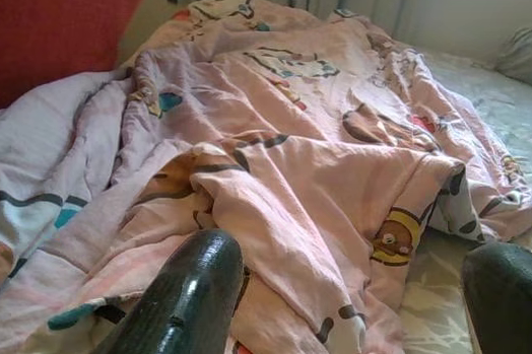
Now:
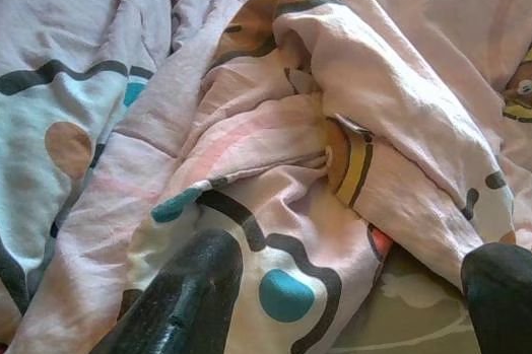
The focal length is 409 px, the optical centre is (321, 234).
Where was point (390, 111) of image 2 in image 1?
[262, 254]
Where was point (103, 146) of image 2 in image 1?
[24, 260]
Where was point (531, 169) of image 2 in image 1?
[388, 303]
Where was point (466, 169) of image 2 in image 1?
[321, 302]
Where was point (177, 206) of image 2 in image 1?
[72, 317]
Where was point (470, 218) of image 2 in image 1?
[324, 341]
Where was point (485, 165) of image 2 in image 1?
[338, 299]
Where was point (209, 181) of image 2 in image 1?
[104, 298]
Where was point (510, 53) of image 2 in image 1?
[376, 212]
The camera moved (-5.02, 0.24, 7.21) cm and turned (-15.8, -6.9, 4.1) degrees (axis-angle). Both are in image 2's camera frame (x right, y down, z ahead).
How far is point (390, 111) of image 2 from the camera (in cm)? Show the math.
Same point in image 1: (262, 254)
Lens distortion: small
Without the rotation = (262, 254) rotated by (15.8, 6.9, -4.1) degrees = (309, 142)
Parallax in x = 309 - 390 = -81 px
Pixels from centre = 309 - 321 = -12 px
Depth = (focal length · move right - pixels from centre · move ahead) / parallax = (409 · (-5.02) - (-12) · 7.21) / (-81) = (-2053.18 - (-86.52)) / (-81) = -1966.66 / (-81) = 24.3 cm
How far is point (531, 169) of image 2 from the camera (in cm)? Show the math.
Same point in image 1: (388, 303)
Lens distortion: small
Without the rotation = (388, 303) rotated by (15.8, 6.9, -4.1) degrees = (440, 183)
Parallax in x = 440 - 531 = -91 px
Pixels from centre = 440 - 321 = 119 px
Depth = (focal length · move right - pixels from centre · move ahead) / parallax = (409 · (-5.02) - 119 · 7.21) / (-91) = (-2053.18 - 857.99) / (-91) = -2911.17 / (-91) = 32.0 cm
